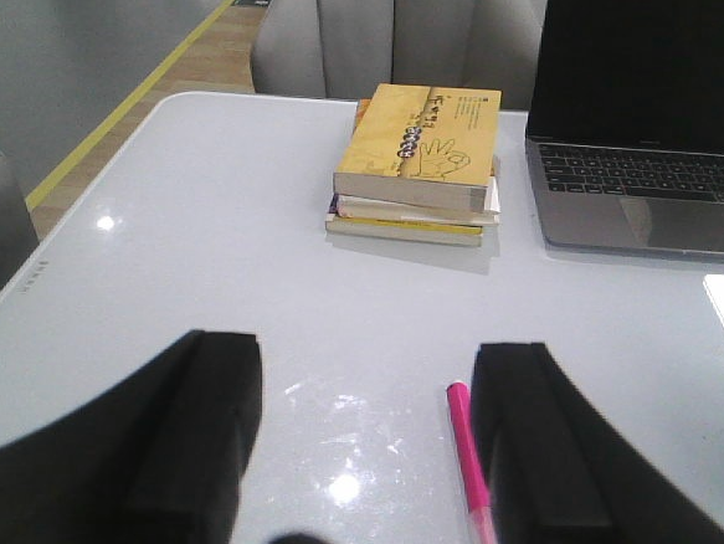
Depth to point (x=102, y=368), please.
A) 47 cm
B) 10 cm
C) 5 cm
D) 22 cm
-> A) 47 cm
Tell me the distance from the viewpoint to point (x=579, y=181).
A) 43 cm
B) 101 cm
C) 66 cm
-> C) 66 cm
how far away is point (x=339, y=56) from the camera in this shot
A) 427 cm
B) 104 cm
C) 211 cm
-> B) 104 cm
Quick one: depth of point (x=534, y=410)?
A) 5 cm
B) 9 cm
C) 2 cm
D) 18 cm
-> B) 9 cm
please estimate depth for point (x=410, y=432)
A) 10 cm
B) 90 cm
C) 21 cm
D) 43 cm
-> D) 43 cm
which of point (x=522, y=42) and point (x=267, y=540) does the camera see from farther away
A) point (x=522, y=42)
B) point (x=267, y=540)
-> A) point (x=522, y=42)
